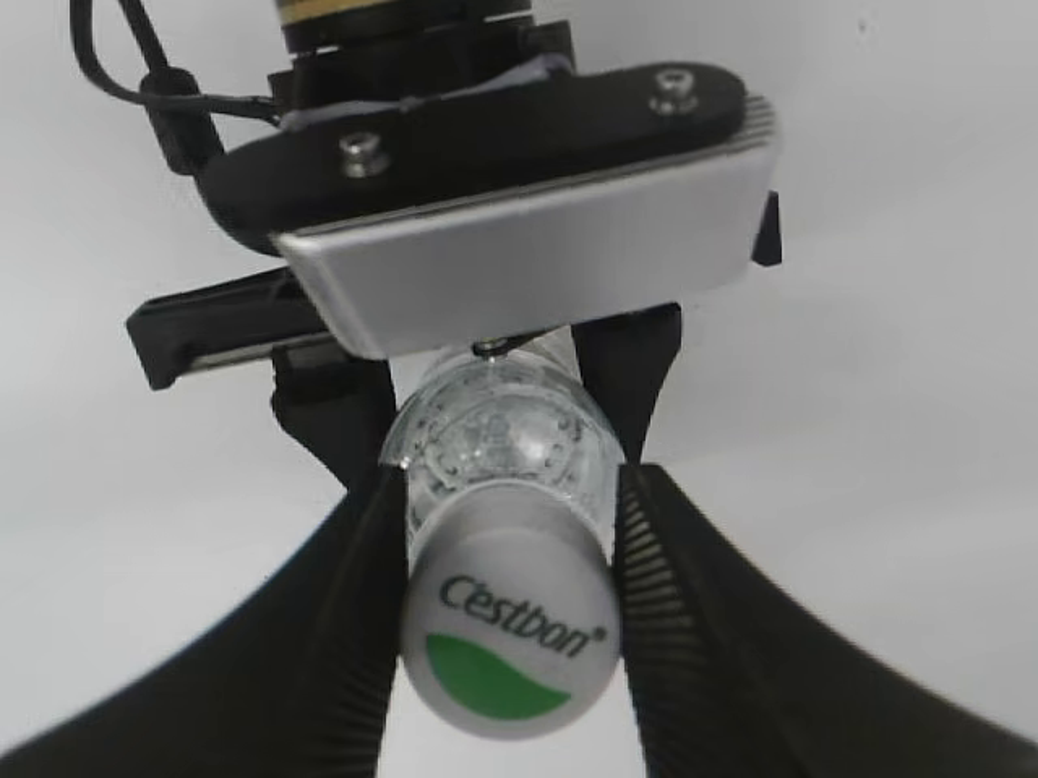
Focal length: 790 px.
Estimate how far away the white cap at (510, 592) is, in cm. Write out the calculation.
Physical span: about 3.4 cm
Edges: (510, 483), (510, 738)
Apparent span = 738 - 483 = 255 px
Depth = focal length * physical span / apparent span = 790 * 3.4 / 255 = 10.5 cm
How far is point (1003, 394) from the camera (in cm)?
27.9
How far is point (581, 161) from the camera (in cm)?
10.7
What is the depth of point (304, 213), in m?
0.106
